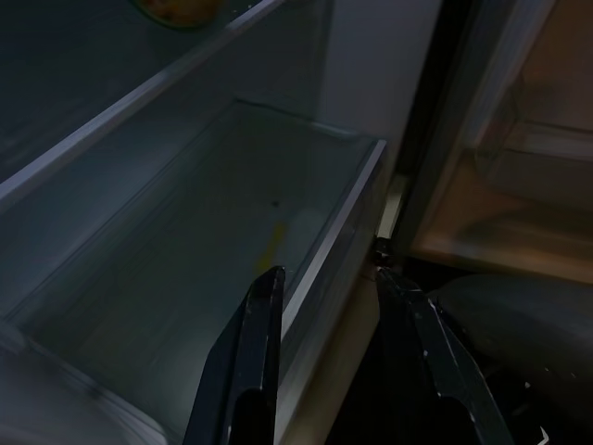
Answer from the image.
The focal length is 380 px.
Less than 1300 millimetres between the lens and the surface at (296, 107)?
yes

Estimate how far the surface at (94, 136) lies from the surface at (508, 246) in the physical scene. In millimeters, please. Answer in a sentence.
That's roughly 628 millimetres.

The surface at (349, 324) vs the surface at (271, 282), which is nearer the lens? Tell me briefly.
Going with the surface at (271, 282).

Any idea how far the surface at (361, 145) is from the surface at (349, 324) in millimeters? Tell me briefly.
Estimated: 325 millimetres.

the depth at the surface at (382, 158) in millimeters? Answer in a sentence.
I'd say 550 millimetres.

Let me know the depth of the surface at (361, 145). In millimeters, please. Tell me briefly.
Somewhere near 556 millimetres.

